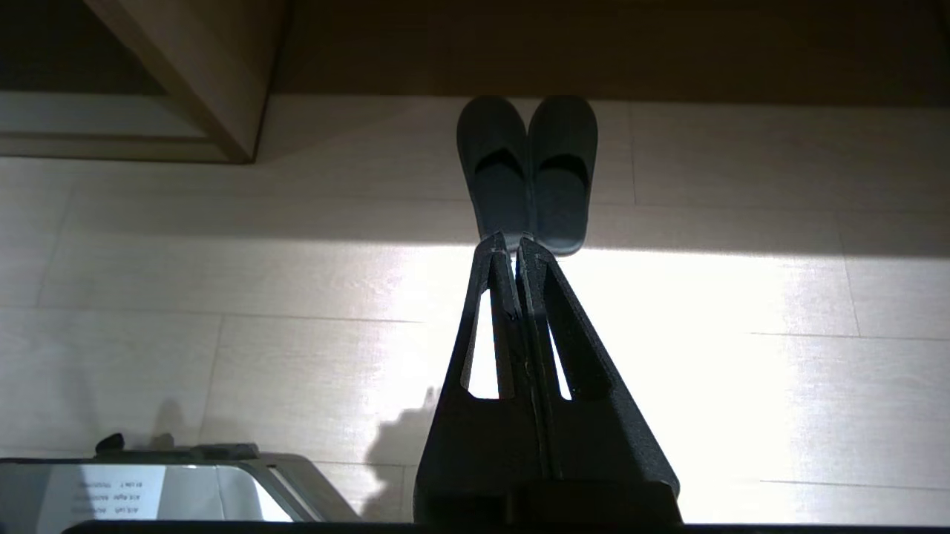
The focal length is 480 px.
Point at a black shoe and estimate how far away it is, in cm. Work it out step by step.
Position in the image: (562, 138)
Opposite edges: (531, 175), (592, 175)
Apparent span = 592 - 531 = 61 px
Real span ~ 9.2 cm
Depth = focal length * real span / apparent span = 480 * 9.2 / 61 = 72.4 cm
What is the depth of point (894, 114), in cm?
77.3
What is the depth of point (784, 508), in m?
0.61
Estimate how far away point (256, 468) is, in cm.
41.1
